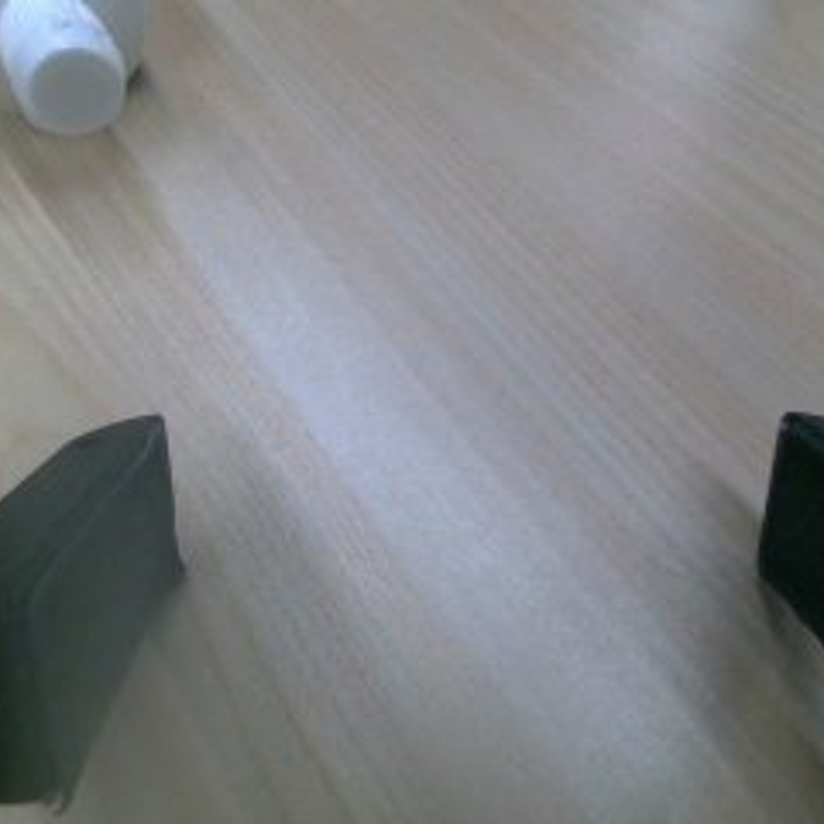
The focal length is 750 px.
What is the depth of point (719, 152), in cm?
14.3
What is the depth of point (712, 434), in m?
0.12
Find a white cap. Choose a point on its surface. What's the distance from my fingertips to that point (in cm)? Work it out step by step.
Where the fingertips would meet: pixel (462, 454), depth ~ 11.2 cm
White cap: pixel (53, 42), depth ~ 12.7 cm
Forward = object depth - fingertip depth = 12.7 - 11.2 = 1.5 cm
Right of the fingertips ~ -6.9 cm
Down from the fingertips ~ -6.9 cm
Total distance = sqrt(forward**2 + right**2 + down**2) = sqrt(1.5**2 + (-6.9)**2 + (-6.9)**2) = 9.9 cm
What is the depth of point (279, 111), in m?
0.15
